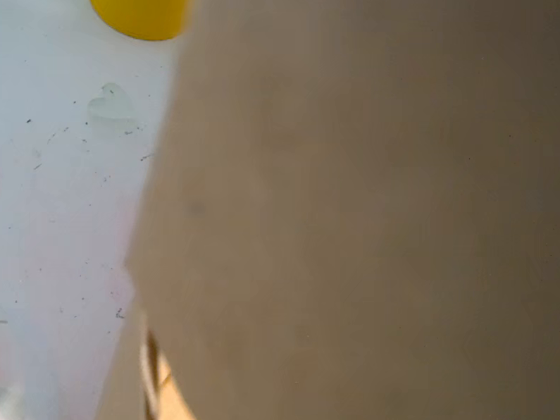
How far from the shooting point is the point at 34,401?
0.215 m

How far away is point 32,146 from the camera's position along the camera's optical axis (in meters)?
0.281

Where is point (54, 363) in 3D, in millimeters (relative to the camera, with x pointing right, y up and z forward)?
(-118, -78, 228)

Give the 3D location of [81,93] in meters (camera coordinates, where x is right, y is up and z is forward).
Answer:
(-0.142, 0.079, 0.319)

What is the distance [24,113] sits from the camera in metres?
0.290

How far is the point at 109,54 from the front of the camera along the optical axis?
1.143 ft

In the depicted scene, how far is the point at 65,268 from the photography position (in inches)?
10.06

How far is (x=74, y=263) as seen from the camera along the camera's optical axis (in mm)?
259

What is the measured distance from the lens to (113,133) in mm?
316

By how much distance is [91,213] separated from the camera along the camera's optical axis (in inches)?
11.02

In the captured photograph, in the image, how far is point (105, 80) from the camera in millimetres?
335
